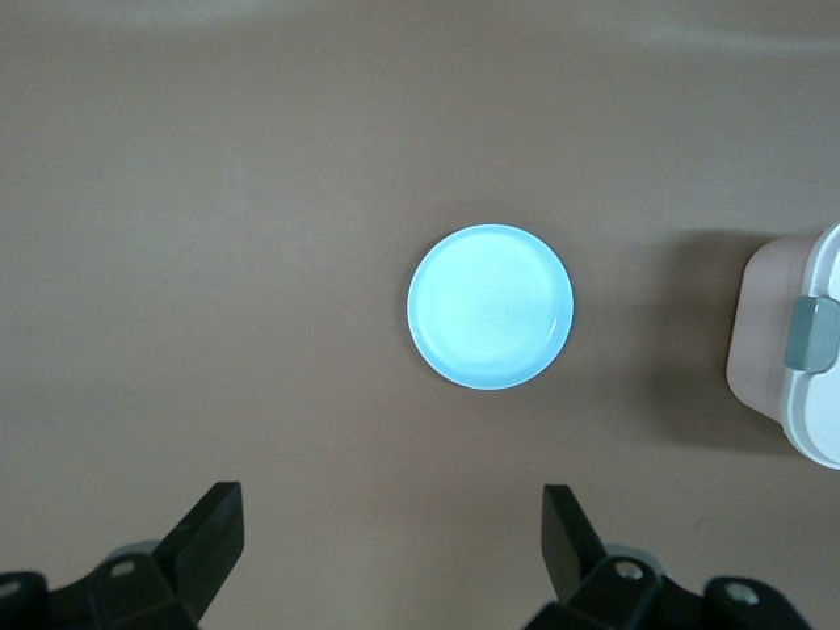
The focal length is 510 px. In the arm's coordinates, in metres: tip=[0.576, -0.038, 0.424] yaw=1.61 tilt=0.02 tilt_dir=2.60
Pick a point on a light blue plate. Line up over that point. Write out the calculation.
Light blue plate: at (491, 302)
Spot straight below the gripper: (412, 346)
Offset right in the image ≈ 0.091 m
Offset up in the image ≈ 0.050 m
Image right, in the arm's axes = (cos(yaw), sin(yaw)) = (cos(1.61), sin(1.61)) = (-0.039, 0.999)
Image up, in the arm's axes = (-sin(yaw), cos(yaw)) = (-0.999, -0.039)
Move = offset right × image right + offset up × image up = 0.091 × (-0.039, 0.999) + 0.050 × (-0.999, -0.039) = (-0.053, 0.089) m
Target = tip + move = (0.576, -0.038) + (-0.053, 0.089) = (0.523, 0.051) m
Length of the move = √((-0.053)² + 0.089²) = 0.104 m
Lined up before the move (within 0.02 m)? 0.104 ≥ 0.02, so no
